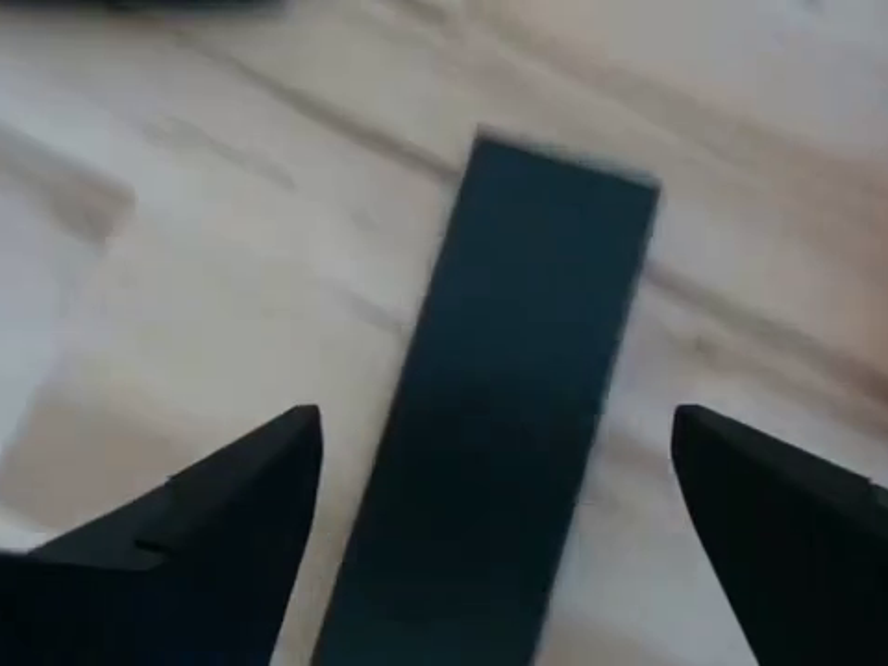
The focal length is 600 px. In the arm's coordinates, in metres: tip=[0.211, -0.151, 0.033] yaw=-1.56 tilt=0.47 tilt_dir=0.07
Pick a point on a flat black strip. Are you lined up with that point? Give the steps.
Flat black strip: pixel (505, 407)
Spot straight below the gripper: (505, 425)
Gap right in the image ~ 0.000 m
Gap up in the image ~ 0.004 m
Image right, in the arm's axes = (cos(yaw), sin(yaw)) = (cos(-1.56), sin(-1.56)) = (0.011, -1.000)
Image up, in the arm's axes = (-sin(yaw), cos(yaw)) = (1.000, 0.011)
Move = gap right * image right + gap up * image up = 0.000 * (0.011, -1.000) + 0.004 * (1.000, 0.011) = (0.004, 0.000) m
New position = tip + move = (0.211, -0.151) + (0.004, 0.000) = (0.215, -0.151) m
Length of the move = sqrt(0.004**2 + 0.000**2) = 0.004 m
Lined up (within 0.02 m)? 0.004 < 0.02, so yes
